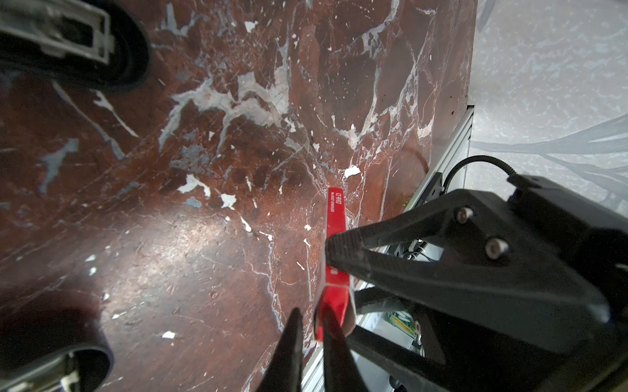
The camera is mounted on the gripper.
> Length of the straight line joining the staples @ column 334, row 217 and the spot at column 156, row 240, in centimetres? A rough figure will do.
9 cm
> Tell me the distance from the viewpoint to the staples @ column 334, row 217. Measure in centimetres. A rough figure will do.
11 cm
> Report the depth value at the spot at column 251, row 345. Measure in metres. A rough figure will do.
0.18 m
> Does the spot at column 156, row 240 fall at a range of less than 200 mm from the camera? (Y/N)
Y
